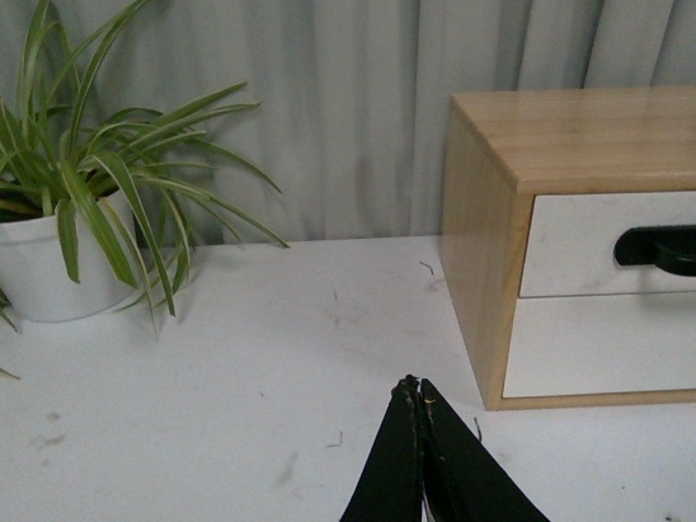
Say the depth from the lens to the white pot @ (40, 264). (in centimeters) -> It's 50.7 centimeters away.
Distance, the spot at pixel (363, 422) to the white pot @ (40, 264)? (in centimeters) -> I get 35.7 centimeters.
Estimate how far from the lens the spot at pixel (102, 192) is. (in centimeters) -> It's about 54.1 centimeters away.
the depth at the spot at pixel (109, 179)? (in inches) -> Maybe 21.3 inches.
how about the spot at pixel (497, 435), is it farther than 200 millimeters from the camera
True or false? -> True.
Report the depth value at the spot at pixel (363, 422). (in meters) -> Its depth is about 0.423 meters.
